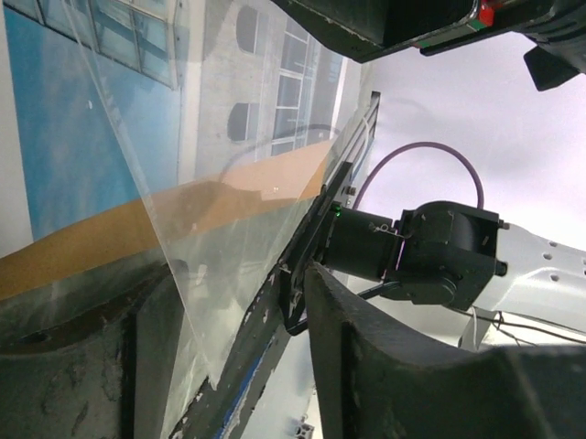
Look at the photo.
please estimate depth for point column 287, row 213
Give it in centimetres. 28.1 cm
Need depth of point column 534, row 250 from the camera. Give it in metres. 0.328 m
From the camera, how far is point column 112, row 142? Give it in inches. 3.9 in
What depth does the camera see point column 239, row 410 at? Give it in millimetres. 275 mm
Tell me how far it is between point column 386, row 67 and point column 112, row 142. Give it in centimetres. 53.1 cm
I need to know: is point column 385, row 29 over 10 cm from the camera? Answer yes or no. yes
